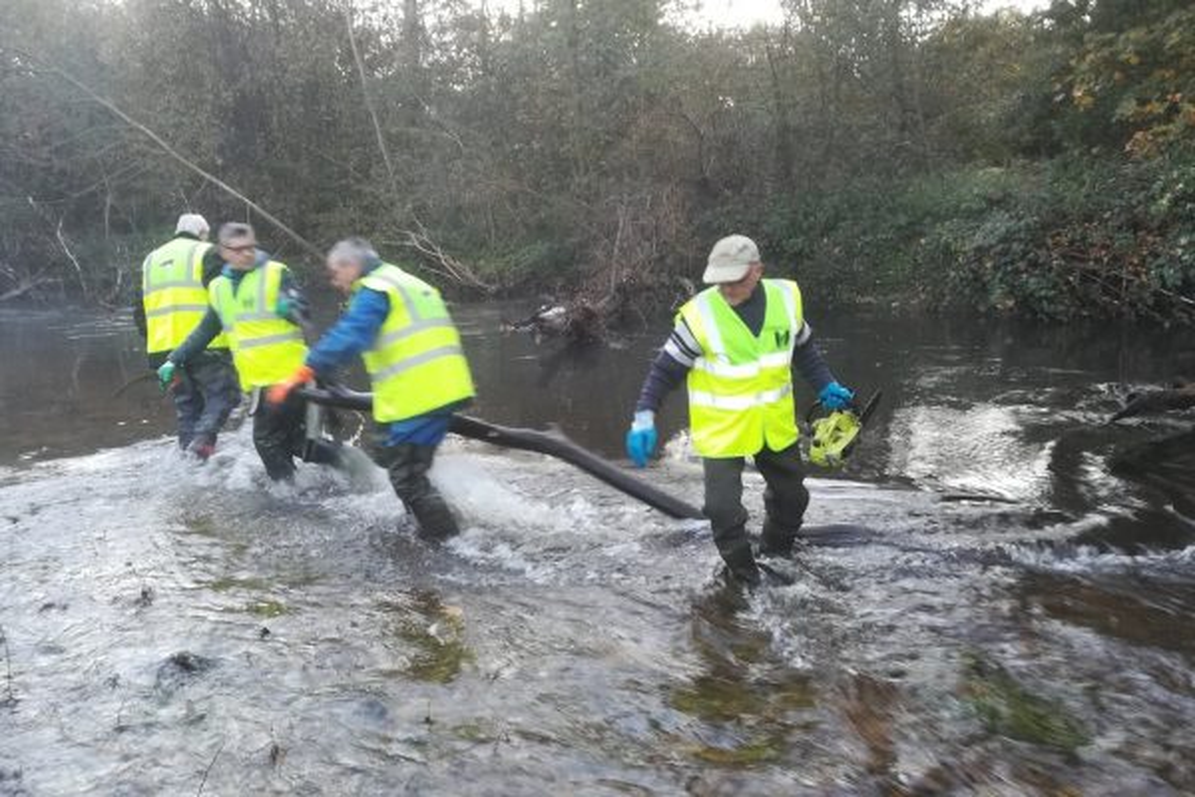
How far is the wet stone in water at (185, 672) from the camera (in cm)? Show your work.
Edges: (155, 674), (215, 661)
Actual span ≈ 25.7 cm
Apparent span = sqrt((215 - 155)^2 + (674 - 661)^2) = 61 px
Focal length ≈ 920 px
Depth = focal length * actual span / apparent span = 920 * 25.7 / 61 = 387.6 cm
